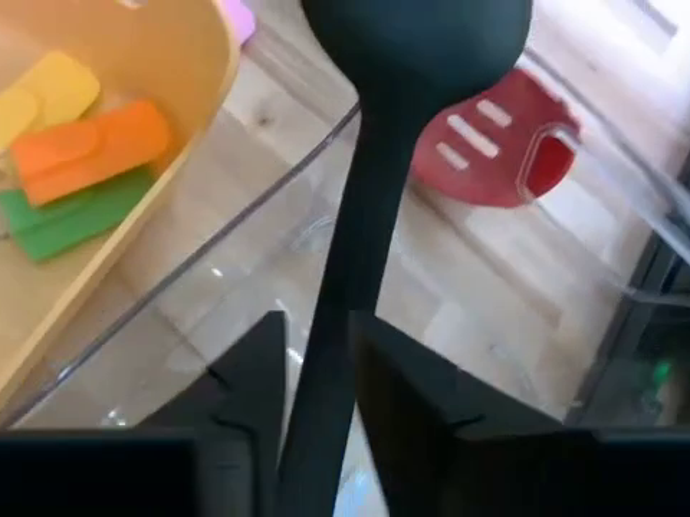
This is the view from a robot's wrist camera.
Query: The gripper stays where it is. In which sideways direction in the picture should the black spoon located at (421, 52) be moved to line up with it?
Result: left
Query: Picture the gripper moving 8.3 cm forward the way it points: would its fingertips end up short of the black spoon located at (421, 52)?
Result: no
